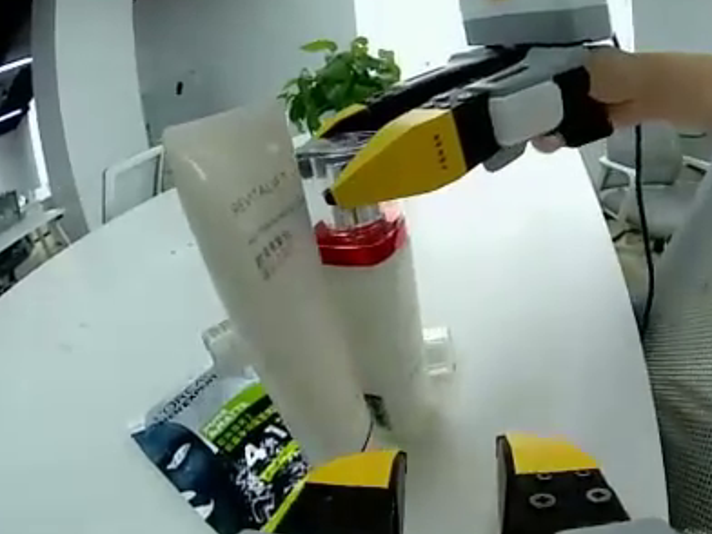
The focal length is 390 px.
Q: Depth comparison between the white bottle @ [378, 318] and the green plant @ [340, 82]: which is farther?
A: My answer is the green plant.
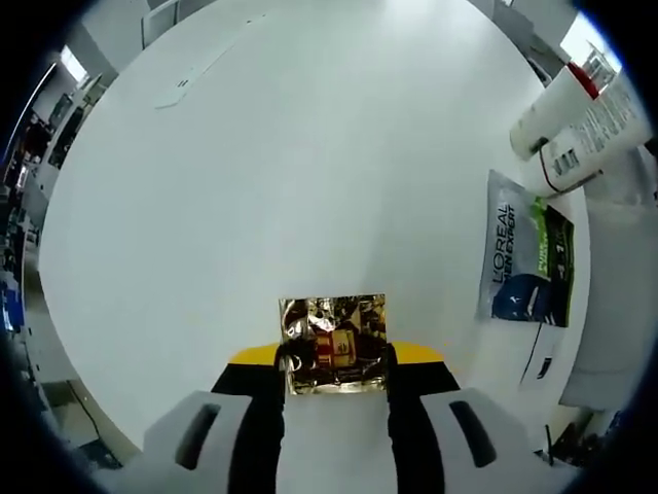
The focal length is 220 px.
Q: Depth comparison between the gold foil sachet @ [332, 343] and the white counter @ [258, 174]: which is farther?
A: My answer is the white counter.
